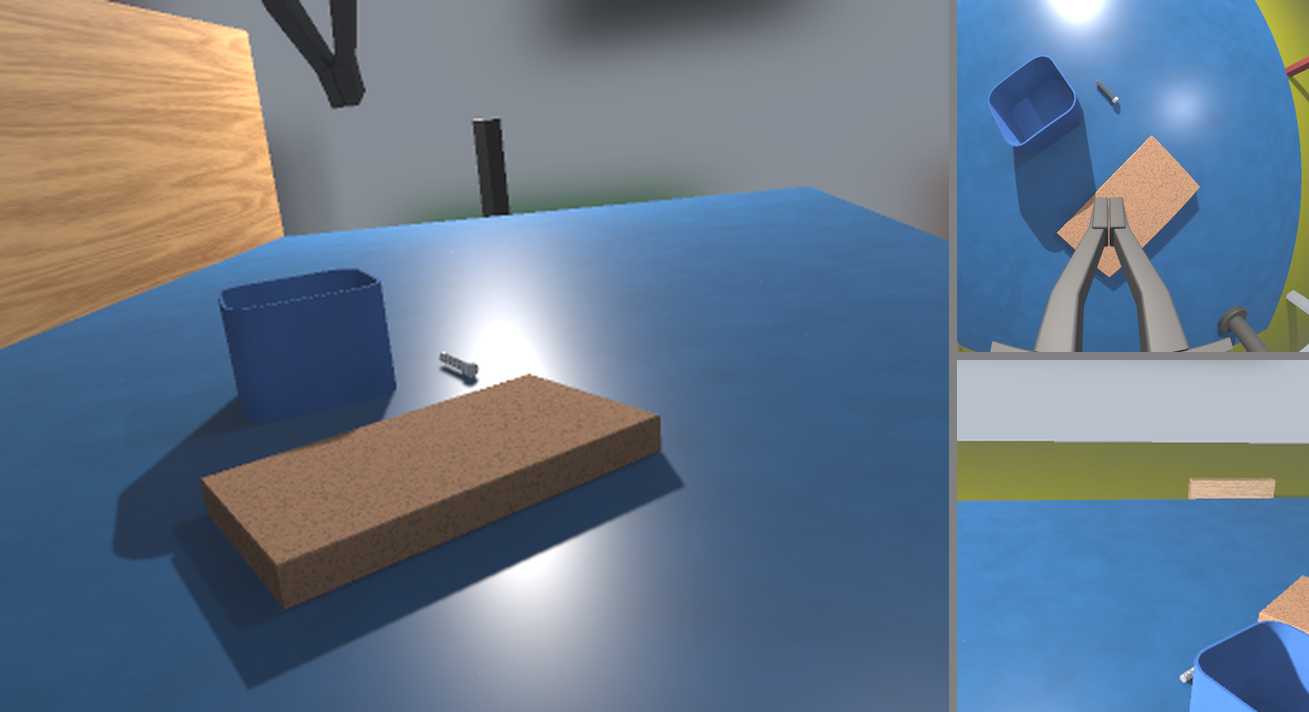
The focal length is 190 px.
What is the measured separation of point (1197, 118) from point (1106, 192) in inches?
8.80

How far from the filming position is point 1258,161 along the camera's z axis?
375 mm

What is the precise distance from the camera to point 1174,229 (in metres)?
0.353

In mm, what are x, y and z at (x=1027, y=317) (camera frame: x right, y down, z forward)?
(-242, 338, 319)

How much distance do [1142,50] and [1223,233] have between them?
41.0 centimetres

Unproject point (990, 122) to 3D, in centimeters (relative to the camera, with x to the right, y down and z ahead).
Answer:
(-28.1, -10.7, 29.7)

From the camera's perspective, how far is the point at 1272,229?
39.1cm

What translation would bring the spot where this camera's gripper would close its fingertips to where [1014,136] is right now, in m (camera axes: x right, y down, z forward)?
(-0.171, -0.082, 0.139)

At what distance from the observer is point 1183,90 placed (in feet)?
1.134

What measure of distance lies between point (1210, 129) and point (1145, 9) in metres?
0.318

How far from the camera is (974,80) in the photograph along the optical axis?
11.20 inches

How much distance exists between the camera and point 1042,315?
1.062ft

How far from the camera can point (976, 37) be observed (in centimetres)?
27.4

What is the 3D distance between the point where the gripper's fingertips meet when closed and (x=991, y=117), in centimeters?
34.7

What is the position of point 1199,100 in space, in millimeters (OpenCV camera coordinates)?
(135, -149, 351)

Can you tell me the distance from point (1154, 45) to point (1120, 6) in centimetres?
13.9

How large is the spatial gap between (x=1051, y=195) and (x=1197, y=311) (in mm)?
430

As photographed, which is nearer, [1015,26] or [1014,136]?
[1014,136]

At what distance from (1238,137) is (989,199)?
52.7 centimetres

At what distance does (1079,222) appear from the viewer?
0.306 m

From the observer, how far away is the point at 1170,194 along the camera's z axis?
1.066 ft

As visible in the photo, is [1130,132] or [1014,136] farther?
[1130,132]
